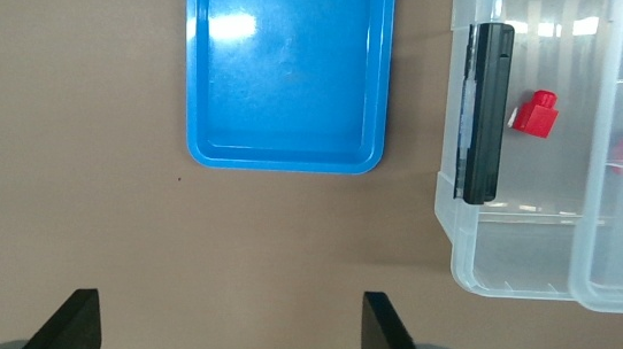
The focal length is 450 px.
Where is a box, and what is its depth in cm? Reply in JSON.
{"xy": [529, 204], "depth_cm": 61.3}
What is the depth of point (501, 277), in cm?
48.2
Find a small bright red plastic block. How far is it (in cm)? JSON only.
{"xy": [537, 115], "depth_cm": 55.5}
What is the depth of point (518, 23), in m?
0.571
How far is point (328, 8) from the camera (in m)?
0.588
